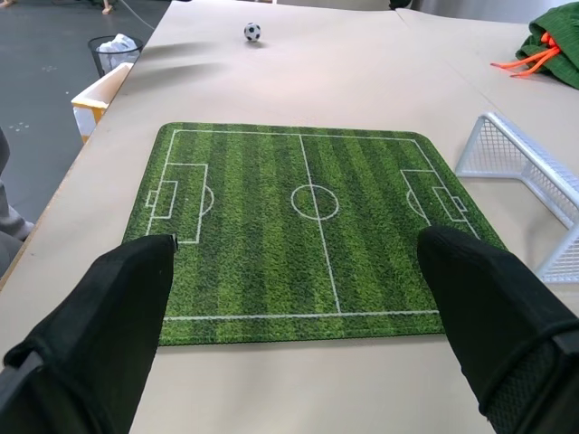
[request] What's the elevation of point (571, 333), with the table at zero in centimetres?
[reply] Its height is 11.1 cm.
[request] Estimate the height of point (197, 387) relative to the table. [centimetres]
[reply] It's 0.0 cm up.
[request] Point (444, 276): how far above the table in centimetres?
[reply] Its height is 9.5 cm.
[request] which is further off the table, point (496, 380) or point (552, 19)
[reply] Point (496, 380) is higher.
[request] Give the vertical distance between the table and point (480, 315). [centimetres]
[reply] Its height is 10.0 cm.
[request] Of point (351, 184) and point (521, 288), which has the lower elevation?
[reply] Point (351, 184) is lower.
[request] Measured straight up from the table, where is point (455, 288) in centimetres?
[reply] Its height is 9.7 cm.
